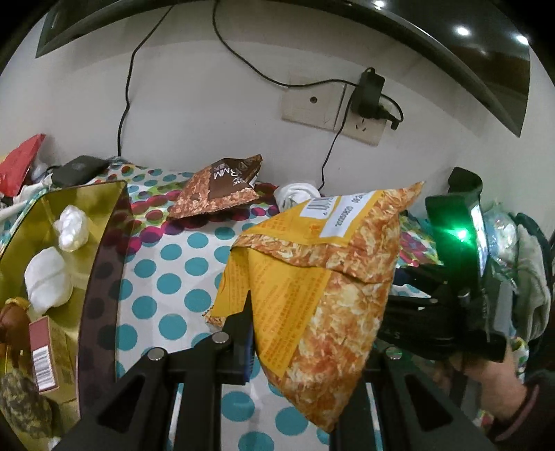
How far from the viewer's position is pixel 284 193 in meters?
0.279

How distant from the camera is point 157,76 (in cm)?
23.7

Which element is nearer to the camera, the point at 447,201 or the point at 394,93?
the point at 447,201

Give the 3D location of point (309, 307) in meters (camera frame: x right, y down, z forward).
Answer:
(0.012, 0.023, 0.068)

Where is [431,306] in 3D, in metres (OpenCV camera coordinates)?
(0.116, 0.049, 0.119)

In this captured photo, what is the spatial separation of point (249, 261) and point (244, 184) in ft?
0.500

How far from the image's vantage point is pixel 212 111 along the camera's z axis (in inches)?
11.37

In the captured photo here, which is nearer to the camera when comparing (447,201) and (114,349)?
(447,201)

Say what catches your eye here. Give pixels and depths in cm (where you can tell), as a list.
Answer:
- red bag (20, 162)
- brown snack bag (218, 187): 25.0 cm
- yellow-orange snack bag (312, 284)
- dotted tablecloth (180, 277): 19.2 cm
- plugged charger (371, 93): 22.0 cm
- gold box (52, 271)

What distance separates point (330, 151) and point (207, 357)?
34.6 cm

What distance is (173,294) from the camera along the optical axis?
6.93 inches

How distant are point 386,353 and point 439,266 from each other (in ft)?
0.607

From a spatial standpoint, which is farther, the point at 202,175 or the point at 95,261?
the point at 202,175

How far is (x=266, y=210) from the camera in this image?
0.999 feet

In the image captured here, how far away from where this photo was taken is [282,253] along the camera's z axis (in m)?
0.097

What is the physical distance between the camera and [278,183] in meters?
0.373

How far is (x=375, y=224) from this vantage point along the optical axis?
2.96 inches

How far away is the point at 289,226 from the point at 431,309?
119 millimetres
